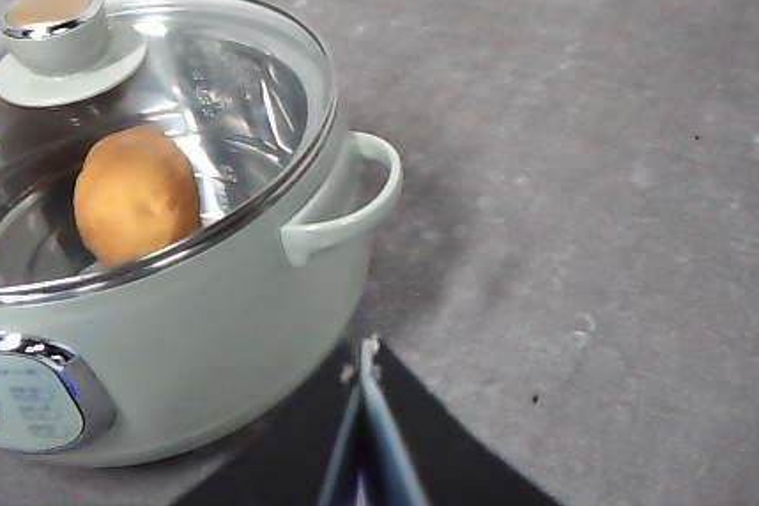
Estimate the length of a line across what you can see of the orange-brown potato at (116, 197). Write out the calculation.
Real size ≈ 6.1 cm
Endpoints: (74, 212), (192, 172)
Apparent size = √((192 − 74)² + (212 − 172)²) = 125 px
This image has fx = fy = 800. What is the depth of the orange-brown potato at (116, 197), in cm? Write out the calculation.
Distance from the camera = focal length × real size / apparent size = 800 × 6.1 / 125 = 39.0 cm
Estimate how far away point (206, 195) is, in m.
0.47
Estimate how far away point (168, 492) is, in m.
0.38
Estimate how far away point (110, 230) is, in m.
0.39
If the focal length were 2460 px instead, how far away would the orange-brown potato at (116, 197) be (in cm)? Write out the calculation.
Distance from the camera = focal length × real size / apparent size = 2460 × 6.1 / 125 = 120.0 cm
